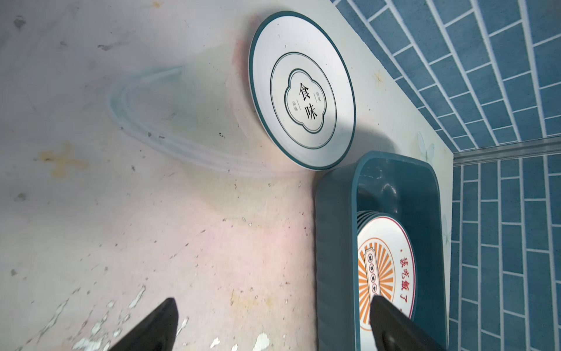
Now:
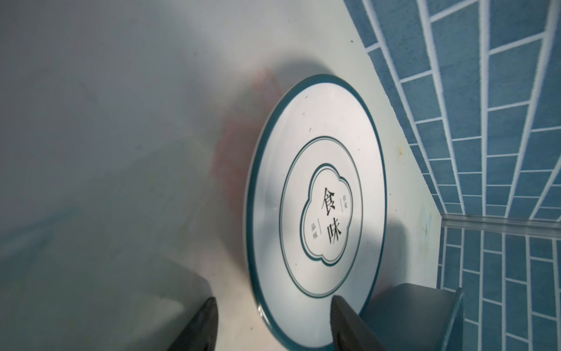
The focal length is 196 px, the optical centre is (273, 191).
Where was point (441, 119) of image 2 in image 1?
[412, 46]
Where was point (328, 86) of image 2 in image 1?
[293, 18]
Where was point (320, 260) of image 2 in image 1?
[301, 125]
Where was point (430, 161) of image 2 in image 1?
[420, 91]
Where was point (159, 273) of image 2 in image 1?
[216, 96]
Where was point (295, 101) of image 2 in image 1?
[271, 25]
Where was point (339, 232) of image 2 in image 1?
[315, 114]
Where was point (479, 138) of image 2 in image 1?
[450, 55]
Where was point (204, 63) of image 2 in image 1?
[225, 11]
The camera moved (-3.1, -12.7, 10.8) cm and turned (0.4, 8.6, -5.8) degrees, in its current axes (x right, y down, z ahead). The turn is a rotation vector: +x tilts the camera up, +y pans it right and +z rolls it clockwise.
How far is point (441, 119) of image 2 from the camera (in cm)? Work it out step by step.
Match in image 1: (412, 46)
Lens distortion: small, but non-square pixels can throw off triangulation
Estimated depth ≈ 30.3 cm
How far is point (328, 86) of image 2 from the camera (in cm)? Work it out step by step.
Match in image 1: (293, 18)
Lens distortion: small, but non-square pixels can throw off triangulation
Estimated depth ≈ 13.5 cm
